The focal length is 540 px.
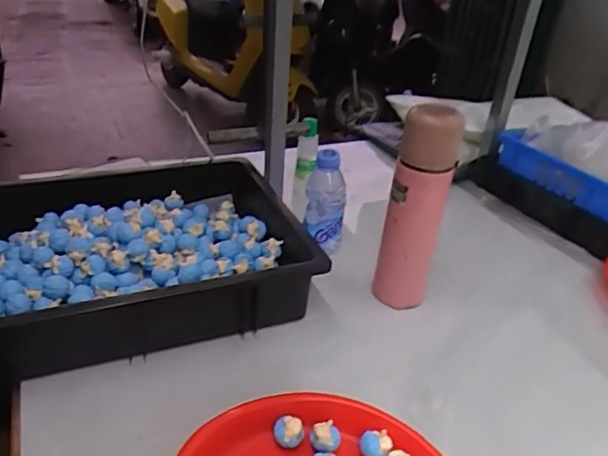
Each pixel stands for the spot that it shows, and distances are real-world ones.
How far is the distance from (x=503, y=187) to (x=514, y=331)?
0.347 metres

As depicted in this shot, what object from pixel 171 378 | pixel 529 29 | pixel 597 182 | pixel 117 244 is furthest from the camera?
pixel 529 29

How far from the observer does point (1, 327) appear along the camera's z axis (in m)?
0.477

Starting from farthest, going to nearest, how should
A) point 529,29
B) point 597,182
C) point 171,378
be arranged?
point 529,29
point 597,182
point 171,378

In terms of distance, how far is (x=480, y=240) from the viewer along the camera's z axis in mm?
841

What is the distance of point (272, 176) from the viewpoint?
2.770ft

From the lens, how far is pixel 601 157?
86.0cm

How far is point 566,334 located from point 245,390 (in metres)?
0.414

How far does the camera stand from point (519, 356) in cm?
66.5

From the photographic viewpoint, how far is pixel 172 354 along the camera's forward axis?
0.594 metres

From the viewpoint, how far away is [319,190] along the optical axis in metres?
0.751

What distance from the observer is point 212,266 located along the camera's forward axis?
65.3cm

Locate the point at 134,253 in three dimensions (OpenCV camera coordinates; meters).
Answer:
(-0.198, 0.030, 0.614)

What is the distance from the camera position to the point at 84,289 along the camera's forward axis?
590mm

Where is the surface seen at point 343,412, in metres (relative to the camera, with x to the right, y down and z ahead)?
(0.037, 0.174, 0.515)

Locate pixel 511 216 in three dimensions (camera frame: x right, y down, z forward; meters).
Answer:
(0.343, -0.019, 0.926)

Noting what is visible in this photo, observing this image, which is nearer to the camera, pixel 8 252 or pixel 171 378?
pixel 171 378

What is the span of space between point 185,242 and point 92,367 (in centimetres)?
18.9

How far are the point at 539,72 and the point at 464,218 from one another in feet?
6.099

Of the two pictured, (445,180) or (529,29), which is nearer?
(445,180)

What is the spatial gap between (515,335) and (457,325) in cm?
7.3

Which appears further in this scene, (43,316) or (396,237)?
(396,237)

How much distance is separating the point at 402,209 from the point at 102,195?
0.407 metres
